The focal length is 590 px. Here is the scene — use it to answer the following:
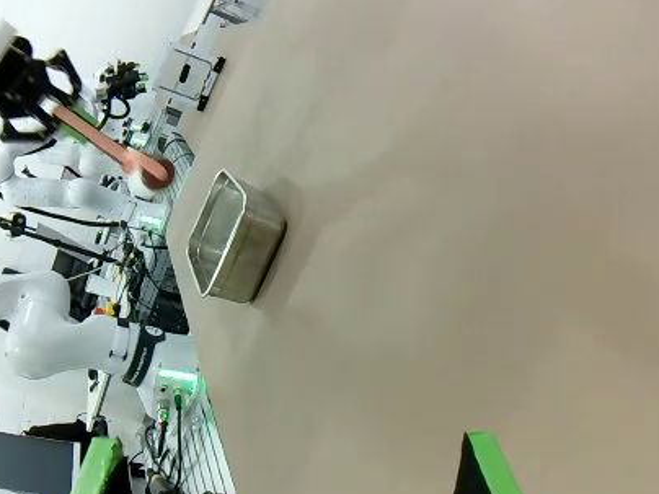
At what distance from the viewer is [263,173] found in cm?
78.2

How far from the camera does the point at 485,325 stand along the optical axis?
1.101 ft

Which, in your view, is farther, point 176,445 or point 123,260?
point 123,260

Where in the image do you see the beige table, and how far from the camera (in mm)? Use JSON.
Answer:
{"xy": [516, 134], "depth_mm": 368}

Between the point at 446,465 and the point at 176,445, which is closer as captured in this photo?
the point at 446,465

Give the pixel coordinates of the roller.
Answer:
[118,149]

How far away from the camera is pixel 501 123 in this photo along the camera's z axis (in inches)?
15.14

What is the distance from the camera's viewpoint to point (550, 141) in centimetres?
33.8

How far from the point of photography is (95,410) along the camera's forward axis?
2258 millimetres

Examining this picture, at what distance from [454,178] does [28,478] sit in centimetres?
128.4

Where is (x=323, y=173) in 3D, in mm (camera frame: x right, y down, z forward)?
(-6, -76, 611)

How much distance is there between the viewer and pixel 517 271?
0.33m

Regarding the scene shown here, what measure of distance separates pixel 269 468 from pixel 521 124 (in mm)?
350

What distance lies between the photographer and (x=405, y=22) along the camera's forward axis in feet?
1.86

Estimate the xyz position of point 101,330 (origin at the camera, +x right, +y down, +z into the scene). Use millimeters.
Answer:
(-438, 156, 1071)

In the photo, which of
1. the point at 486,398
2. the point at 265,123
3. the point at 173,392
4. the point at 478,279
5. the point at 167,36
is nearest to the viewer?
the point at 486,398

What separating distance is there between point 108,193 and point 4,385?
194.8 centimetres

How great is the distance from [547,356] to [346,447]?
0.18m

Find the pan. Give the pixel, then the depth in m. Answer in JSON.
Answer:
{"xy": [235, 238], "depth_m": 0.611}

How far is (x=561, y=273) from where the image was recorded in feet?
0.98
